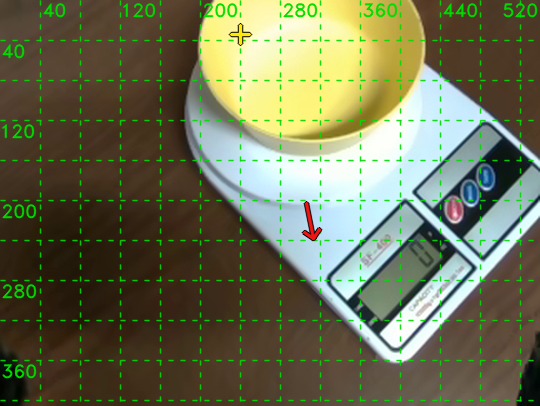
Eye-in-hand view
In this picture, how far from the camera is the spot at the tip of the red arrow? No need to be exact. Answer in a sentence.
Seen from the camera, the spot at the tip of the red arrow lies at a depth of 308 mm.
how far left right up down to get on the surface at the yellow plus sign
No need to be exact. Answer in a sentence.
Getting the TCP in line with the surface at the yellow plus sign takes 20 mm left and 10 mm up.
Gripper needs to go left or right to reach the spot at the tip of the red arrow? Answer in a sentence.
To center on the spot at the tip of the red arrow, the arm must translate right.
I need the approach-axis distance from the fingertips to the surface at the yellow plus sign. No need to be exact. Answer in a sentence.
Measured along the approach axis, the fingertips are short of the surface at the yellow plus sign by 255 mm.
